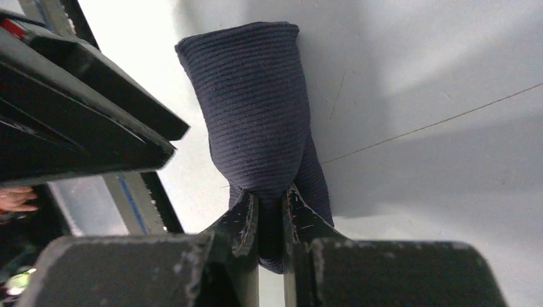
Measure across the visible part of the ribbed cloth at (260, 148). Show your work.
True size ≈ 9.5 cm
Edge pixels: (234, 27), (281, 241)
Apparent size = √((281 − 234)² + (241 − 27)²) = 219 px
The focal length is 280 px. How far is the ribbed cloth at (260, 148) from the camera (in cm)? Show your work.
Depth = focal length × true size ÷ apparent size = 280 × 9.5 ÷ 219 = 12.1 cm
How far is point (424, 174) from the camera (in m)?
0.116
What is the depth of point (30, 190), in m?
0.753
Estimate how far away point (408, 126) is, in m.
0.114
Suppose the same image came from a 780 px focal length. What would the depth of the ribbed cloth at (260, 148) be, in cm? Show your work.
Depth = focal length × true size ÷ apparent size = 780 × 9.5 ÷ 219 = 33.8 cm
